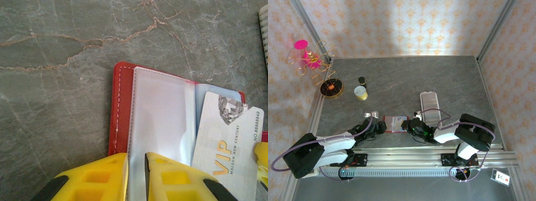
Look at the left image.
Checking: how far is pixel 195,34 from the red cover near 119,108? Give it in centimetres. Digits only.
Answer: 12
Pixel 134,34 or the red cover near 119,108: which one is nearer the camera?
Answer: red cover near 119,108
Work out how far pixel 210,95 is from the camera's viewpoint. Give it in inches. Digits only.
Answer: 5
